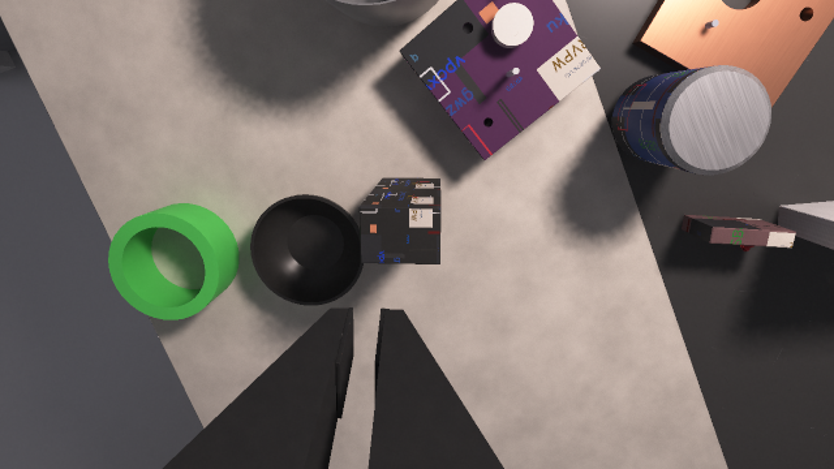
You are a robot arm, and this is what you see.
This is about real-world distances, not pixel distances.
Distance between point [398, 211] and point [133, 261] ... 29.1cm
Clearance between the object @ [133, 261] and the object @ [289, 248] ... 2.7cm
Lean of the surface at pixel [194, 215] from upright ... 0°
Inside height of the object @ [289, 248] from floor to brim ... 3.1cm
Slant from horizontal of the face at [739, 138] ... 0°
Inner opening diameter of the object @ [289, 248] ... 9.8cm
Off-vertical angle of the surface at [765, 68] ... 90°
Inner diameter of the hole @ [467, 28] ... 0.8cm
